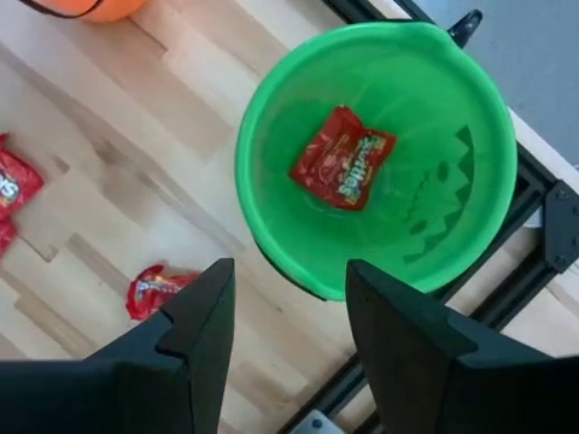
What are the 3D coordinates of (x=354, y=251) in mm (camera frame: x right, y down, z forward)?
(51, 27, 319)

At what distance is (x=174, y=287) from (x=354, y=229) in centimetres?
17.0

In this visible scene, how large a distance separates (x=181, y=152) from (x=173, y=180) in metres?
0.027

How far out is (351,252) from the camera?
12.46 inches

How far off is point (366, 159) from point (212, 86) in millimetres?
156

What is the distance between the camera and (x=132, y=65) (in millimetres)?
357

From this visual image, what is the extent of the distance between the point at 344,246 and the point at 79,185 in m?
0.255

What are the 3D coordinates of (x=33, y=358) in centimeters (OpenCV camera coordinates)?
(-25.6, 14.2, 37.5)

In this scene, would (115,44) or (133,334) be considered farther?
(115,44)

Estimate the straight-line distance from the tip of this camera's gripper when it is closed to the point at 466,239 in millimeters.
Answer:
178

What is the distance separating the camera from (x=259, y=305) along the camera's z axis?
37.8 centimetres

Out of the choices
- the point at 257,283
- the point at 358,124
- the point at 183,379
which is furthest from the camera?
the point at 257,283

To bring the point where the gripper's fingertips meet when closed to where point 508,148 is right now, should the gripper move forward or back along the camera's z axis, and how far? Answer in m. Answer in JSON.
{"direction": "forward", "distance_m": 0.130}

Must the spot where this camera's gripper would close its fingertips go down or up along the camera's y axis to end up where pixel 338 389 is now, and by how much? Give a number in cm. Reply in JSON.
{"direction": "down", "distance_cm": 14.3}

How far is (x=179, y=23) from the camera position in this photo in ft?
1.168

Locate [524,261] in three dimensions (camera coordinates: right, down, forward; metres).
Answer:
(0.218, 0.041, 0.378)

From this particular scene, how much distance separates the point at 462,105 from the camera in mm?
256

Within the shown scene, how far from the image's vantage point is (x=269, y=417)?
38.7cm

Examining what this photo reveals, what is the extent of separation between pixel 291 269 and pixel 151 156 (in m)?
0.202

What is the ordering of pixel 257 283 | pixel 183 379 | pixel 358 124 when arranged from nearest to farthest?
1. pixel 183 379
2. pixel 358 124
3. pixel 257 283

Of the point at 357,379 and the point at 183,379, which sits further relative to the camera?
the point at 357,379

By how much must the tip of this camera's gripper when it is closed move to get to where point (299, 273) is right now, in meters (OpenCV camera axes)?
(0.003, 0.016, 0.130)

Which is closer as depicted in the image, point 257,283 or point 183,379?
point 183,379

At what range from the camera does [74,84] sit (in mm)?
356

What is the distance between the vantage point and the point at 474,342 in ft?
0.210

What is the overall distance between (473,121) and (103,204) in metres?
0.319

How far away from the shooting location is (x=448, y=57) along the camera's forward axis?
23.4 cm
